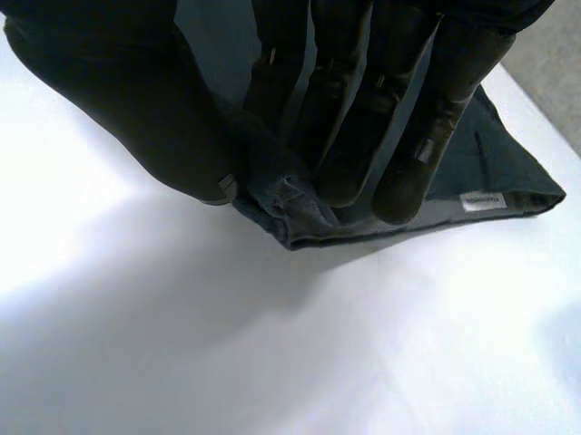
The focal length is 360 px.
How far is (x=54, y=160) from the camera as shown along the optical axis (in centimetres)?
17.3

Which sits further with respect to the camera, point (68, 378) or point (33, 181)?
point (33, 181)

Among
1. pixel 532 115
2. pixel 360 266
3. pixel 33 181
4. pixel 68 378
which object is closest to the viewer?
pixel 68 378

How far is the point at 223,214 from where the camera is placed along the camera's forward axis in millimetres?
200

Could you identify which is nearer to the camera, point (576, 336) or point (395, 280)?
point (395, 280)

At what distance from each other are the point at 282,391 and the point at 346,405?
0.116 ft

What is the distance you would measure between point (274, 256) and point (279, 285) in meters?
0.02

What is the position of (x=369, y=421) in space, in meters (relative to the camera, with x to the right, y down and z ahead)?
(0.042, 0.105, 0.180)

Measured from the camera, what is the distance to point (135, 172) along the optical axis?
189 millimetres

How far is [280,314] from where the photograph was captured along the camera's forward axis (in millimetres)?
187

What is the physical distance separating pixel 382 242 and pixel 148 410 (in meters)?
0.17

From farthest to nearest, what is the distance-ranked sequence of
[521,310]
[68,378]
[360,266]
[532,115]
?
[532,115], [521,310], [360,266], [68,378]

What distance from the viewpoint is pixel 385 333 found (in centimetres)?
20.9

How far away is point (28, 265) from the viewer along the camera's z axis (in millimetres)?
147

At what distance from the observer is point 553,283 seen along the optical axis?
1.057 ft

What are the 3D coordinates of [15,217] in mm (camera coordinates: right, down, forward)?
(-118, 1, 154)

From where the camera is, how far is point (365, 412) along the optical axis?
0.18 metres

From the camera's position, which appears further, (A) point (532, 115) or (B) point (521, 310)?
(A) point (532, 115)

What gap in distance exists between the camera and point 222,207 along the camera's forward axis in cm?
20.2

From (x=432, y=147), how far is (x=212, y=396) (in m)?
0.13

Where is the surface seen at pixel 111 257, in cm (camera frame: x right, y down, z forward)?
(-8.1, 2.0, 16.3)

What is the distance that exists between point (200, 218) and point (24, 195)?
0.08 meters

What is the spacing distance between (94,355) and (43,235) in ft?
0.19
